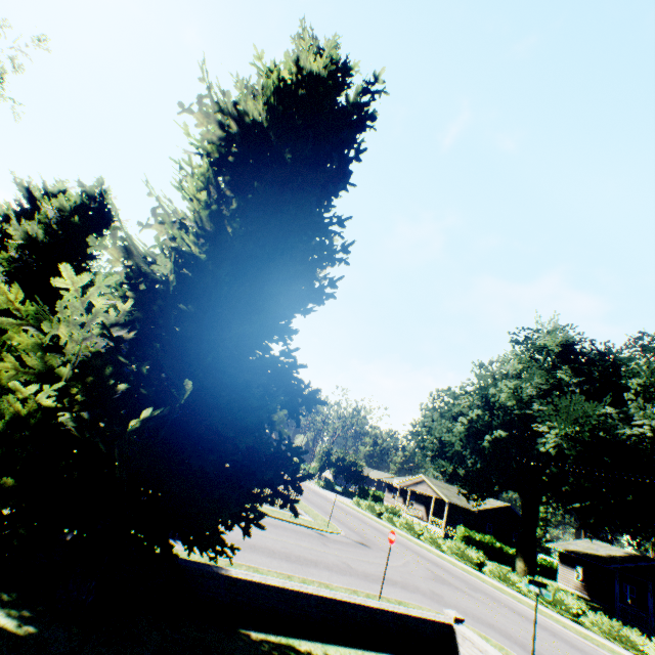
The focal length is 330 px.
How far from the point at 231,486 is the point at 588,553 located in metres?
47.6

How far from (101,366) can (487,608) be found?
68.3 feet

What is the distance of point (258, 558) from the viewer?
12156mm

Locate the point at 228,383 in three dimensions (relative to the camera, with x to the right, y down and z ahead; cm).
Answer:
(-193, 109, 641)

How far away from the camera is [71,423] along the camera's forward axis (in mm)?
4258

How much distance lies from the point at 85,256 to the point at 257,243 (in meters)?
19.5

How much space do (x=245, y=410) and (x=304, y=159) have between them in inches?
251

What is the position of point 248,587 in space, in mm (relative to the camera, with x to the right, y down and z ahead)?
(-1947, 6394, 8039)

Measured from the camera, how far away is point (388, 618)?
365 inches

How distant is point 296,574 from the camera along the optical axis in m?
11.5

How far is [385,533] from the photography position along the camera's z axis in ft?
96.0

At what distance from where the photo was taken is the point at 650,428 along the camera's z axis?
72.7 ft

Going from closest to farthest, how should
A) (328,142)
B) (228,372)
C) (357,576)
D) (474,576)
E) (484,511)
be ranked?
1. (228,372)
2. (328,142)
3. (357,576)
4. (474,576)
5. (484,511)

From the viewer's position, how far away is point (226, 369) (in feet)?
23.6

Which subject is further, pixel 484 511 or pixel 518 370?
pixel 484 511

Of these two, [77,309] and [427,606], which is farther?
[427,606]

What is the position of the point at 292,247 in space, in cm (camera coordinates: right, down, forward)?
(-80, -181, 739)

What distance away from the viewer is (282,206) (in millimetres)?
7445

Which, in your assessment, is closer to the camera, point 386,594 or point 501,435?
point 386,594

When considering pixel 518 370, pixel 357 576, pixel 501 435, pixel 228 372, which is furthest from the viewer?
pixel 518 370

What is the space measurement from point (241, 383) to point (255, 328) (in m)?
1.95

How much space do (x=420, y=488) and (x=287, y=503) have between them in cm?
4613

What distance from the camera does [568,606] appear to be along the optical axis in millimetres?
20156
